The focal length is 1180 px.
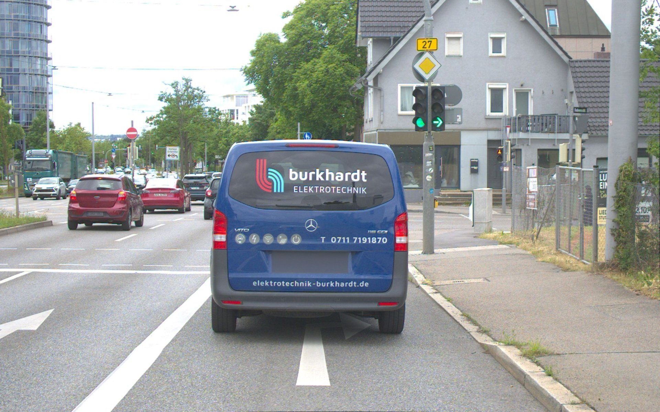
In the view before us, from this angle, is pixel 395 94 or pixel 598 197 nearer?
pixel 598 197

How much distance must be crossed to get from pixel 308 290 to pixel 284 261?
1.09 ft

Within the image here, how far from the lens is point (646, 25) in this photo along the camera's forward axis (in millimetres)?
15845

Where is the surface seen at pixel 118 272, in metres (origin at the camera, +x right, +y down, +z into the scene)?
(-3.31, 1.11, 18.66)

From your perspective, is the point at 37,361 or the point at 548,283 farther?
the point at 548,283

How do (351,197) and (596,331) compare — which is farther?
(596,331)

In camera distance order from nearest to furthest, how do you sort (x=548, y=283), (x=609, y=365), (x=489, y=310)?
(x=609, y=365) → (x=489, y=310) → (x=548, y=283)

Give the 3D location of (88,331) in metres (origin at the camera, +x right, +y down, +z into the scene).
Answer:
(-2.38, 1.28, 11.71)

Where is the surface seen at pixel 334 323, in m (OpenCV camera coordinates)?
(0.06, 1.08, 10.50)

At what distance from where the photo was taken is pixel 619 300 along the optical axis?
13.6 metres

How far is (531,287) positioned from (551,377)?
7254mm

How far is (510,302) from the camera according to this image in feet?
46.3

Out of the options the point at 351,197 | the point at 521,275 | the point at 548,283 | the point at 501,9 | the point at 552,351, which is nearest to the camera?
the point at 552,351

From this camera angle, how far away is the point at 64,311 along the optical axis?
44.3ft

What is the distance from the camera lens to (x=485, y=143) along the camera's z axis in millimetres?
58039

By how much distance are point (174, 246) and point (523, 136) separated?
32731mm

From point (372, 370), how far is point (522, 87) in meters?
49.9

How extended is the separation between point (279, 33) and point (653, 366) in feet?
223

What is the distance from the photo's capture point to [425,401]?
8.18 meters

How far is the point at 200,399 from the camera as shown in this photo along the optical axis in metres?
8.21

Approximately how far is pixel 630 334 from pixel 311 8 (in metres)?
68.4

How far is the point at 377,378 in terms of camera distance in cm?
923

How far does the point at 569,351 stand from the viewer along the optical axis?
9.66 metres
